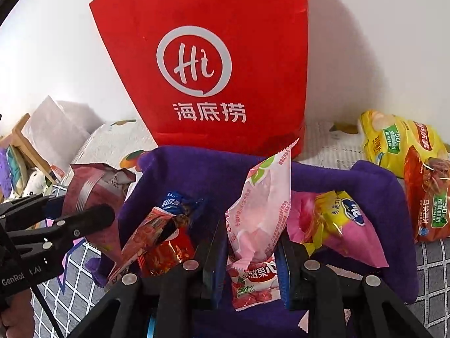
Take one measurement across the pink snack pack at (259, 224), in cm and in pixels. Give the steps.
Actual size ≈ 3.0 cm
Edges: (226, 220), (284, 227)
Apparent size = √((284 − 226)² + (227 − 220)²) = 58 px
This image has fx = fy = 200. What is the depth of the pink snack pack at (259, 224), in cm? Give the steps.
Distance from the camera = focal length × actual size ÷ apparent size = 200 × 3.0 ÷ 58 = 10.3 cm
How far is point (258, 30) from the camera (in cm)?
13.8
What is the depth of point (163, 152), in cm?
27.0
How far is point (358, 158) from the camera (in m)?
0.279
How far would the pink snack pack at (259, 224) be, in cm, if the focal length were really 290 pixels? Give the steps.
Distance from the camera = focal length × actual size ÷ apparent size = 290 × 3.0 ÷ 58 = 15.0 cm
